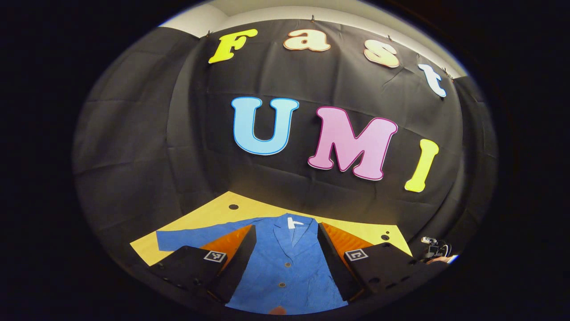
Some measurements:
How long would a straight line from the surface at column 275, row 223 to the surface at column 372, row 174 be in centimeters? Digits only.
50.2

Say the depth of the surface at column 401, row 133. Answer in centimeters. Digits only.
44.7

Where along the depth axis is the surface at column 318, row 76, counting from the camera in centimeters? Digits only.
49.3

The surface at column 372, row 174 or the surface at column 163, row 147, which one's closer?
surface at column 372, row 174

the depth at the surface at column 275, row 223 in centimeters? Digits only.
59.9

